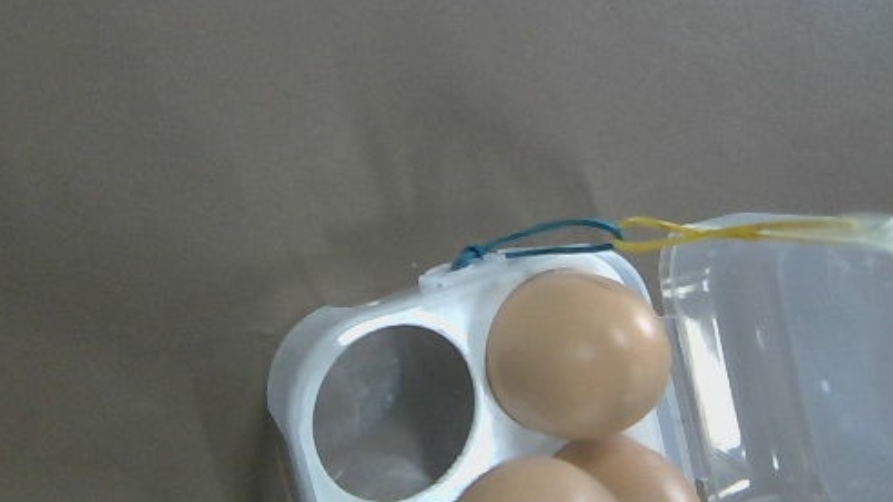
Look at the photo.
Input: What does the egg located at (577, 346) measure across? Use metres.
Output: 0.044 metres or so.
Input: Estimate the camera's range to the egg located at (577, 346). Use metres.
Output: Somewhere near 0.203 metres.
